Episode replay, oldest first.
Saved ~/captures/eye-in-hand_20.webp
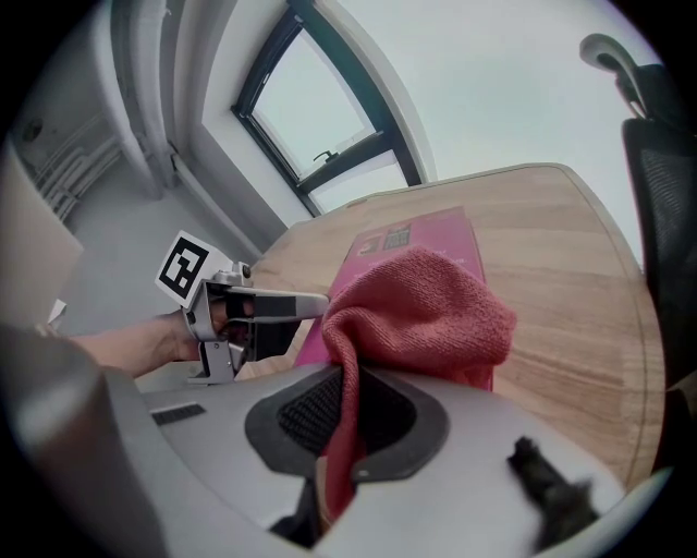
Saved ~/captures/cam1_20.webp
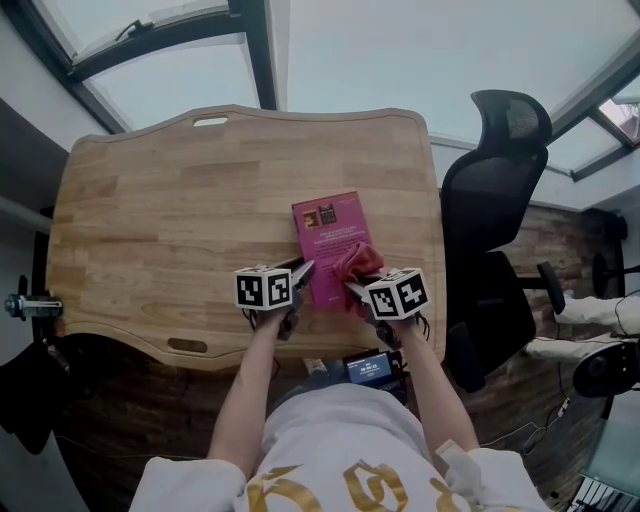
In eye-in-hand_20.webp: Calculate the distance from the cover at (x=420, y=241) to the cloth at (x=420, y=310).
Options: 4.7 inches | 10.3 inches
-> 4.7 inches
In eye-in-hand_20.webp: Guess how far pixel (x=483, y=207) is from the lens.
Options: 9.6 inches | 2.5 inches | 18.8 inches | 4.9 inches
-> 9.6 inches
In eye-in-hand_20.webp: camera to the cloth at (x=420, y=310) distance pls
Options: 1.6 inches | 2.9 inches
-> 2.9 inches
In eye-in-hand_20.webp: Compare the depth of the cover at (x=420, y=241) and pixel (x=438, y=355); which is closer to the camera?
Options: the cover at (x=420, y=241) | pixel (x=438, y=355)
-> pixel (x=438, y=355)
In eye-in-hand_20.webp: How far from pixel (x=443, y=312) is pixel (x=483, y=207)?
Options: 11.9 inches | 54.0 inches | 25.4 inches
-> 11.9 inches
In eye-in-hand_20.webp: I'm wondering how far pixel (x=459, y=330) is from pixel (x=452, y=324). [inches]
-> 0.2 inches
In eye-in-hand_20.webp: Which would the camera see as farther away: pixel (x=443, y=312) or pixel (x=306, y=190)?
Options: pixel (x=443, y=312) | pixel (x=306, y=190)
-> pixel (x=306, y=190)
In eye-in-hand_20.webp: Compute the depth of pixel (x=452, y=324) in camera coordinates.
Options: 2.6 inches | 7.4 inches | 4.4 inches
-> 2.6 inches
